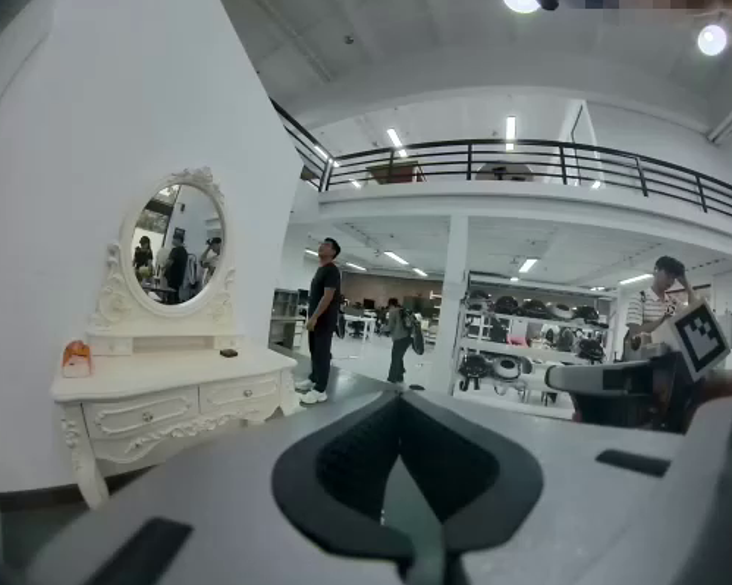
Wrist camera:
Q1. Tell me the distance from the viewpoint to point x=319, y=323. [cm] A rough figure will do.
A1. 223 cm

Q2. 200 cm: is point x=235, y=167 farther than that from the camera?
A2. no

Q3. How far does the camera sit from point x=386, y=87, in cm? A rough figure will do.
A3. 309 cm

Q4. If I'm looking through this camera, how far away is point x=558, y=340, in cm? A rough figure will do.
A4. 250 cm

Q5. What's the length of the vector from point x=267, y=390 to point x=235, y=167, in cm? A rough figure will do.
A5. 112 cm

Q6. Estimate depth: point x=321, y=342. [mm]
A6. 2223 mm

